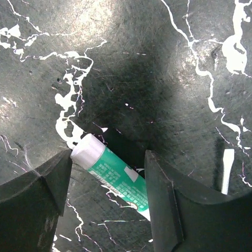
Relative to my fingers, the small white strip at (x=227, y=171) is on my right.
